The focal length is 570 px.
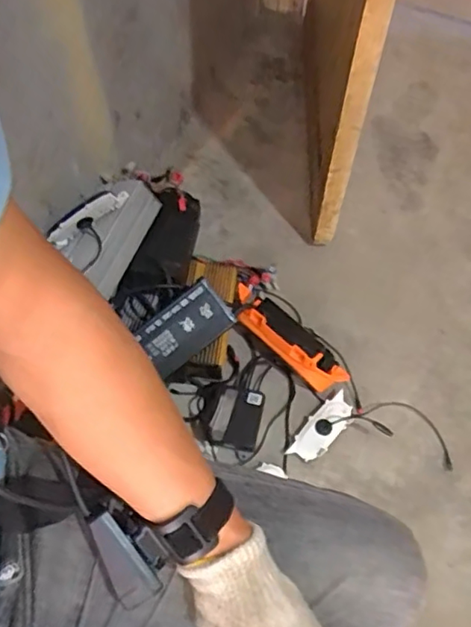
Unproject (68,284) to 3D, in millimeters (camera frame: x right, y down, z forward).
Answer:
(-102, -17, 349)

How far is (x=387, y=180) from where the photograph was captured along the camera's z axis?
1.335 metres

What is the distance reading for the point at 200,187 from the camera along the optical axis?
1.322m

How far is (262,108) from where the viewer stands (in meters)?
1.530

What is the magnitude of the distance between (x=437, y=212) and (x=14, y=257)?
44.57 inches

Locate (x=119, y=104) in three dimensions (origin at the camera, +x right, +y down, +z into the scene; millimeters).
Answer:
(-226, -407, 1139)

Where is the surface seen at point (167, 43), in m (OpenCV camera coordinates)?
(-0.144, -0.577, 1.250)

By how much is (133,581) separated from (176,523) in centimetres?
5.6

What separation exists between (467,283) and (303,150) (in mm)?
514

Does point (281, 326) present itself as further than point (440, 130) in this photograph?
No

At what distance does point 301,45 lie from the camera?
5.293 ft

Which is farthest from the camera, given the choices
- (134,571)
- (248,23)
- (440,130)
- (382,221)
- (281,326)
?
(248,23)

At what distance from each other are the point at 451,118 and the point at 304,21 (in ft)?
1.934

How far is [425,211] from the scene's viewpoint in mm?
1272

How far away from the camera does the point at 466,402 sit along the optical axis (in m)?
1.022

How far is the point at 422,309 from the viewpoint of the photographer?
1148mm

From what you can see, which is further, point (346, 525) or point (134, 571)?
point (346, 525)

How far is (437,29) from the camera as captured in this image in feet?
5.344

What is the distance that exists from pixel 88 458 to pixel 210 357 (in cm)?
61.3

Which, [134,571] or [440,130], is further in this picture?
[440,130]

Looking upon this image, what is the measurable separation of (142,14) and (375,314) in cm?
73.5

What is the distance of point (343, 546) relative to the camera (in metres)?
0.452

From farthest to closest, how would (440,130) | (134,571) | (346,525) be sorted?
1. (440,130)
2. (346,525)
3. (134,571)
